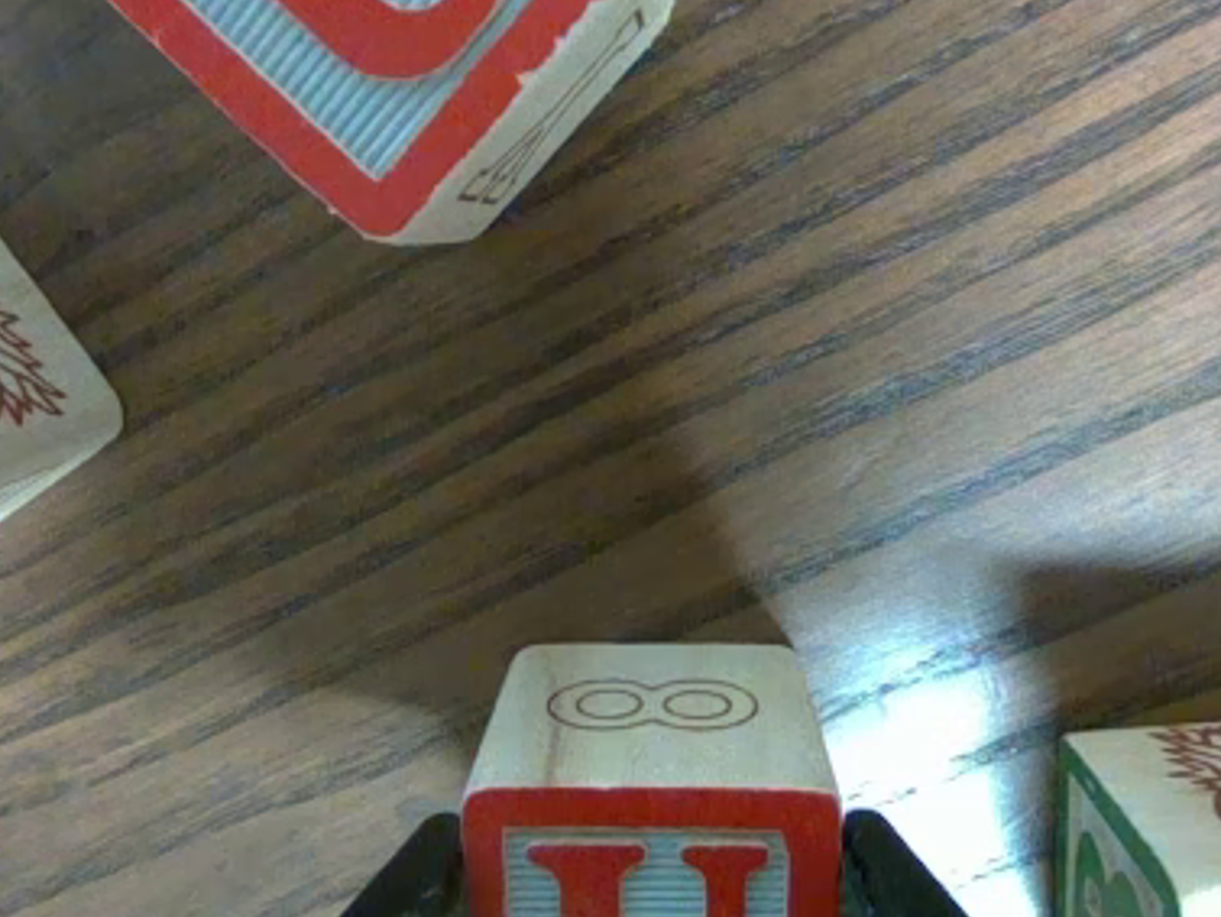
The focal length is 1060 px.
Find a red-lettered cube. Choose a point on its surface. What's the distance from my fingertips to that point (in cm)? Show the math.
Where the fingertips would meet: at (621, 876), depth ≈ 9.5 cm
Red-lettered cube: at (649, 792), depth ≈ 8.1 cm
Forward = object depth − fingertip depth = 8.1 − 9.5 = -1.4 cm
Right of the fingertips ≈ 0.2 cm
Down from the fingertips ≈ -1.1 cm
Distance = √(forward² + right² + down²) = √((-1.4)² + 0.2² + (-1.1)²) = 1.8 cm
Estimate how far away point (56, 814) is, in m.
0.119
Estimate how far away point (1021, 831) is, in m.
0.114
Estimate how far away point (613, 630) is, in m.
0.110
